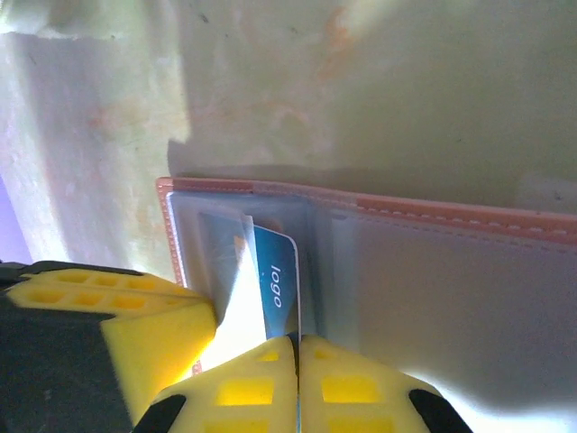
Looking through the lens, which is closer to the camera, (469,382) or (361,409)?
(361,409)

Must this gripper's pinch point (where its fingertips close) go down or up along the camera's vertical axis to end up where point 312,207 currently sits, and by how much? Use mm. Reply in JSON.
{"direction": "up", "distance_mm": 39}

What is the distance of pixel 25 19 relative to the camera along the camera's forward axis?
0.702 ft

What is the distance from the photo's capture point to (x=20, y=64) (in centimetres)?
25.1

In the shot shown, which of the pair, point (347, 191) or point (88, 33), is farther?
point (88, 33)

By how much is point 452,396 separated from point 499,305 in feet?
0.098

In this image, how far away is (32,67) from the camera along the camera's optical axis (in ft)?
0.764

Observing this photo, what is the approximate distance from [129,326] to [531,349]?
0.331 ft

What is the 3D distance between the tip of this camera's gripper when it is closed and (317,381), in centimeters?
2.5

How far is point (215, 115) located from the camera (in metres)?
0.117

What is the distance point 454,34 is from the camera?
2.50 inches

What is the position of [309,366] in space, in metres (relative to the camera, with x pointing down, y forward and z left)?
(0.031, 0.073, -0.004)

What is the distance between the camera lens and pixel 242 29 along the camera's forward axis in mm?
98

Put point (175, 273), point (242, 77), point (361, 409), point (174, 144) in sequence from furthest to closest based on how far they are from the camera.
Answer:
point (175, 273), point (174, 144), point (242, 77), point (361, 409)

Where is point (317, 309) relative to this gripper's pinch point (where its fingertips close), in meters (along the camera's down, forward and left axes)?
(-0.009, 0.011, -0.006)

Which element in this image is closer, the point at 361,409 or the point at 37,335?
the point at 361,409

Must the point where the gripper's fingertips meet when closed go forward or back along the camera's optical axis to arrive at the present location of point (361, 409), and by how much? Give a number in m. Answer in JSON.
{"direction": "back", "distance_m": 0.034}

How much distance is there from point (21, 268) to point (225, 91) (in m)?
0.101

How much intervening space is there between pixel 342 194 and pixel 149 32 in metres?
0.099

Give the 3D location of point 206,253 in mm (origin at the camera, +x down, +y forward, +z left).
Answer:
(13, 126, 30)

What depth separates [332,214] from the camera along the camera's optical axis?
93 mm

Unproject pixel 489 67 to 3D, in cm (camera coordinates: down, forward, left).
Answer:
(-2.6, 6.1, -3.5)

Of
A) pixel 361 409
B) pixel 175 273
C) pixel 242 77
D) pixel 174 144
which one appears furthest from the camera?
pixel 175 273

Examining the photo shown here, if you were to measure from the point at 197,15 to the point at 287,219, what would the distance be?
0.232ft

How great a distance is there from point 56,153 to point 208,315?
20.9 centimetres

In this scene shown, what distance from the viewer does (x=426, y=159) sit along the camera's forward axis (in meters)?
0.074

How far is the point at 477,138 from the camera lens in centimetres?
6.6
